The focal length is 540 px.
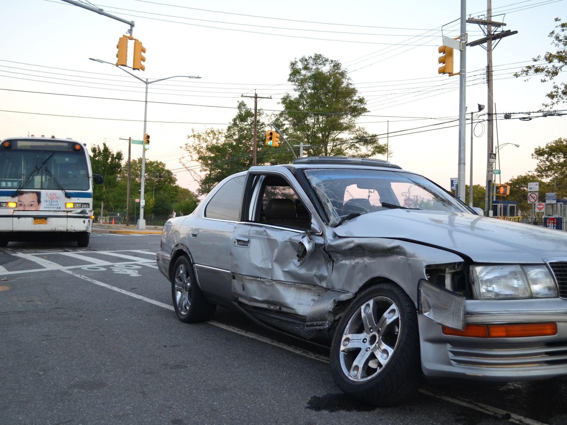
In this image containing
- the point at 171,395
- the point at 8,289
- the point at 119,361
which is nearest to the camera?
the point at 171,395

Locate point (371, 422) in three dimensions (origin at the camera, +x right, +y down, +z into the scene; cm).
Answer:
(52, 124, 319)

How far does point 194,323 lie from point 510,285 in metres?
3.85

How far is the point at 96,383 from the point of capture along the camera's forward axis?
13.2 ft

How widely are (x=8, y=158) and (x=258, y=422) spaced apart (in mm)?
14414

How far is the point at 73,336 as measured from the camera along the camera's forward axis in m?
5.47

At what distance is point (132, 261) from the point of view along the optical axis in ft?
40.9

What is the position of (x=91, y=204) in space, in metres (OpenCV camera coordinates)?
(-5.54, -0.22, 15.69)

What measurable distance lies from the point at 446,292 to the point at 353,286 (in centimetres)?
84

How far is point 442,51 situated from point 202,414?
16.2 metres

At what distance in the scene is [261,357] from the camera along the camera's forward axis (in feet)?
15.4

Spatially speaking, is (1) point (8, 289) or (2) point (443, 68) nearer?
(1) point (8, 289)

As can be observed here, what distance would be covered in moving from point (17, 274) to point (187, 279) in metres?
5.84

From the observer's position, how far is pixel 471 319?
290 centimetres

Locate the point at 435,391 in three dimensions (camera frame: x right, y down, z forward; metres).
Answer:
(1.06, 1.25, 3.76)

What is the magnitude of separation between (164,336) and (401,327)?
3.01 meters

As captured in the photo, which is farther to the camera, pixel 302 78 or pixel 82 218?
pixel 302 78

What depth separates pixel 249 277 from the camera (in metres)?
4.80

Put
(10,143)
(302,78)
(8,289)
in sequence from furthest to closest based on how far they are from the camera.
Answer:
(302,78) → (10,143) → (8,289)

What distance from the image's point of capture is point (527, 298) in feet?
9.78

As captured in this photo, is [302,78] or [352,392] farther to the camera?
[302,78]

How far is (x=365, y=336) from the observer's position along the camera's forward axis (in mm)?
3491

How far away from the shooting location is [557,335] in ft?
9.60
